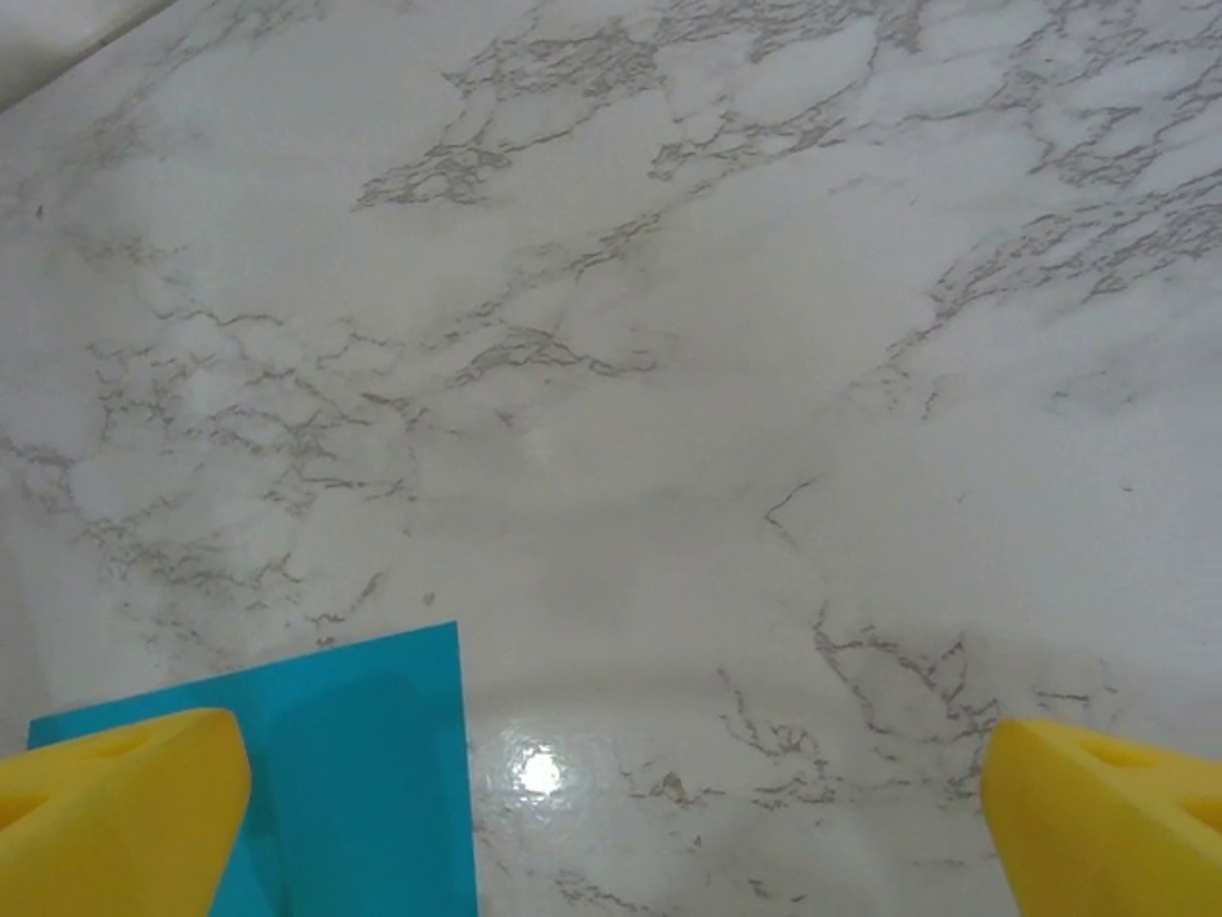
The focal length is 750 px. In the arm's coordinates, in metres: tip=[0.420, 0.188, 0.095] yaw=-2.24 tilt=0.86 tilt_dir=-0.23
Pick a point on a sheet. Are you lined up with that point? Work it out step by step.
Sheet: pixel (354, 767)
Spot straight below the gripper: (782, 741)
Gap right in the picture ≈ -0.121 m
Gap up in the picture ≈ -0.009 m
Picture right, in the arm's axes = (cos(yaw), sin(yaw)) = (cos(-2.24), sin(-2.24)) = (-0.620, -0.784)
Picture up, in the arm's axes = (-sin(yaw), cos(yaw)) = (0.784, -0.620)
Move = gap right × picture right + gap up × picture up = -0.121 × (-0.620, -0.784) + (-0.009) × (0.784, -0.620) = (0.068, 0.100) m
Target = tip + move = (0.420, 0.188) + (0.068, 0.100) = (0.488, 0.288) m
Distance to move = √(0.068² + 0.100²) = 0.121 m
Lined up (within 0.02 m)? 0.121 ≥ 0.02, so no
